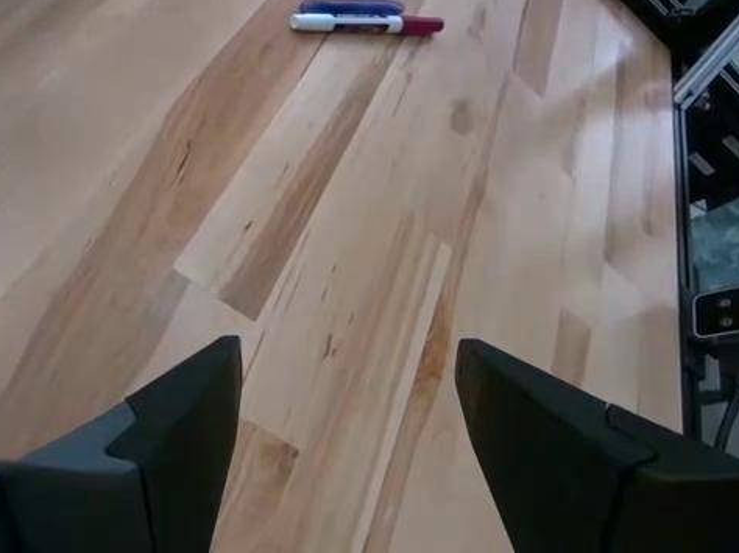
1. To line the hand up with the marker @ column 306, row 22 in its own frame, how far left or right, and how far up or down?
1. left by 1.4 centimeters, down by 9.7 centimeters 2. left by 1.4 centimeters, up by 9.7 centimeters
2
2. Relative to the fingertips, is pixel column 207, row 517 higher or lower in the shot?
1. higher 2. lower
2
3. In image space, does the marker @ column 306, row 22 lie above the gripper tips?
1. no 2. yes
2
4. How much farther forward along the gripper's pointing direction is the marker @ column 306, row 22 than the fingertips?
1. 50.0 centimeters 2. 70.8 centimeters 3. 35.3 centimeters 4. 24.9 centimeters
4
